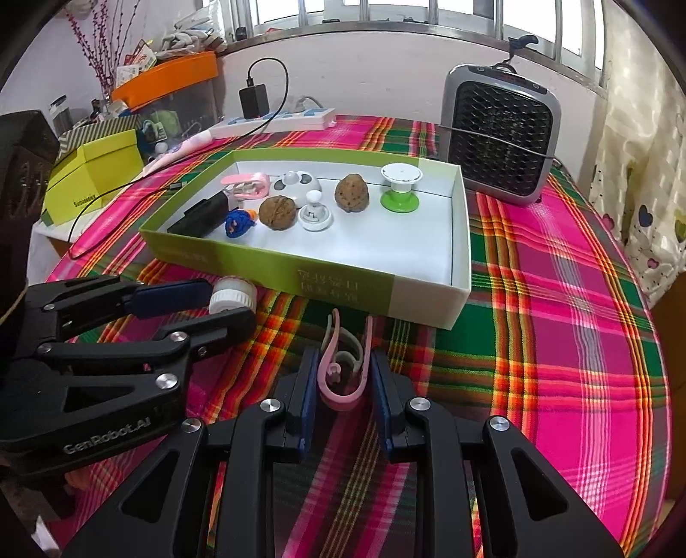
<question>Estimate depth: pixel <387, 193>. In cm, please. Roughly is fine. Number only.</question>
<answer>21</answer>
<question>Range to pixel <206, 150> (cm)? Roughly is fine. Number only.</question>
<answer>37</answer>
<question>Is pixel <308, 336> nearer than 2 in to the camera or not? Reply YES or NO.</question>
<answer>NO</answer>
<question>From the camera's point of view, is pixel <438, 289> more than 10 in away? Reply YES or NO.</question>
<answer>NO</answer>
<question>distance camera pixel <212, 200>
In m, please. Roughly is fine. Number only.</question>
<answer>0.20</answer>
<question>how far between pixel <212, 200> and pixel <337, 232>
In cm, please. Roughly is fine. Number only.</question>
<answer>11</answer>
